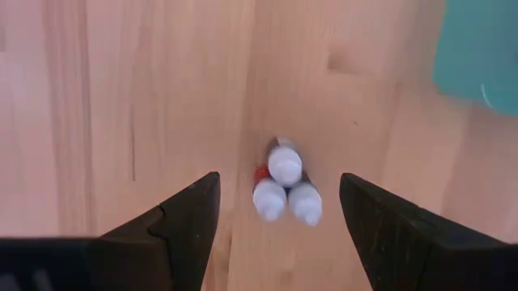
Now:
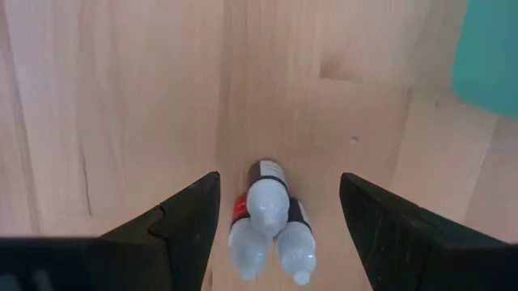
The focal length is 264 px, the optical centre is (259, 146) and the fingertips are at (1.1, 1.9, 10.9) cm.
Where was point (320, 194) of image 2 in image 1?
[325, 168]
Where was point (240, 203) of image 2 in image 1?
[260, 171]
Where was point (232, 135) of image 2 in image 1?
[255, 116]
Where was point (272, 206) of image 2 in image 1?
[288, 166]
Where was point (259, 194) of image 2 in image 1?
[278, 158]
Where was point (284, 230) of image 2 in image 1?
[297, 186]
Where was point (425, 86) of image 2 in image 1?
[411, 80]
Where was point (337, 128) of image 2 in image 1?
[341, 114]
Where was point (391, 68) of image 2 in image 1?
[383, 64]
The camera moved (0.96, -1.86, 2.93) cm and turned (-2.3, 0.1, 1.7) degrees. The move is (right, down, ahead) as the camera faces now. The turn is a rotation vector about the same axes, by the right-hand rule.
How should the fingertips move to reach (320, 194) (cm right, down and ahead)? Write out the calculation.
Same point in image 1: (325, 168)
Lens distortion: small
Corrected for the turn = (325, 168) rotated by (2.3, -0.1, -1.7) degrees = (325, 155)
Shift in y = 155 - 194 = -39 px
Pixels from centre = 155 - 146 = 9 px
Depth = (focal length × move down - pixels from centre × move ahead) / shift = (264 × (-1.86) - 9 × 2.93) / (-39) = (-491.04 - 26.37) / (-39) = -517.41 / (-39) = 13.3 cm
Right of the camera = (x - centre x) × depth / focal length = (320 - 259) × 13.3 / 264 = 3.1 cm
Down from the camera = (y - centre y) × depth / focal length = (194 - 146) × 13.3 / 264 = 2.4 cm
Offset = (right, down, depth) - fingertips = (3.1, 2.4, 13.3) - (1.1, 1.9, 10.9) = (2.0, 0.5, 2.4) cm
Would closing now pinch that exact spot? no
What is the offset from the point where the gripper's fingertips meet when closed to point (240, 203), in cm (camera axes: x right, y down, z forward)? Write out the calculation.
Same point in image 1: (260, 171)
Lens distortion: small
Corrected for the turn = (260, 171) rotated by (2.3, -0.1, -1.7) degrees = (260, 160)
Shift in y = 160 - 203 = -43 px
Pixels from centre = 160 - 146 = 14 px
Depth = (focal length × move down - pixels from centre × move ahead) / shift = (264 × (-1.86) - 14 × 2.93) / (-43) = (-491.04 - 41.02) / (-43) = -532.06 / (-43) = 12.4 cm
Right of the camera = (x - centre x) × depth / focal length = (240 - 259) × 12.4 / 264 = -0.9 cm
Down from the camera = (y - centre y) × depth / focal length = (203 - 146) × 12.4 / 264 = 2.7 cm
Offset = (right, down, depth) - fingertips = (-0.9, 2.7, 12.4) - (1.1, 1.9, 10.9) = (-2.0, 0.8, 1.5) cm
Would closing now pinch that exact spot? maybe
